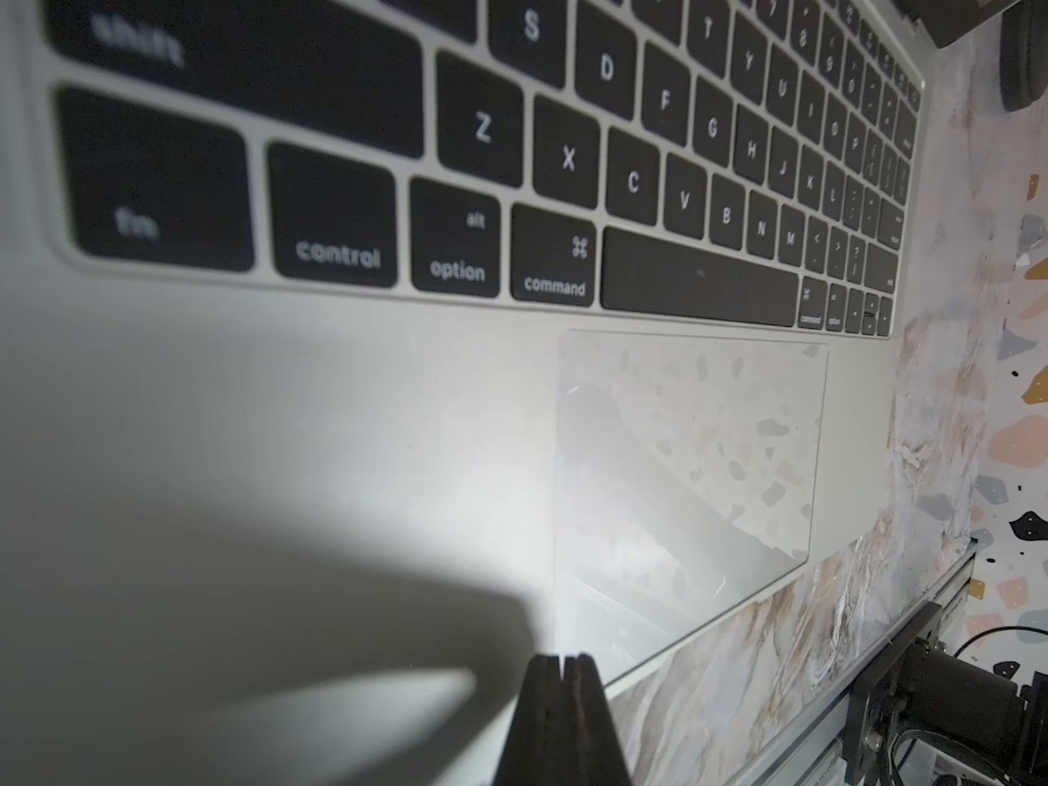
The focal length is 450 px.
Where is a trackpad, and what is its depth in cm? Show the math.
Location: (685, 456)
Edge pixels: (674, 644), (694, 338)
Span in the image = sqrt((694 - 674)**2 + (644 - 338)**2) = 307 px
Real span ~ 8.7 cm
Depth = focal length * real span / span in the image = 450 * 8.7 / 307 = 12.8 cm
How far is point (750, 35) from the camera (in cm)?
11.9
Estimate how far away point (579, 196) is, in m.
0.092
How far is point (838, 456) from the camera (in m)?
0.208
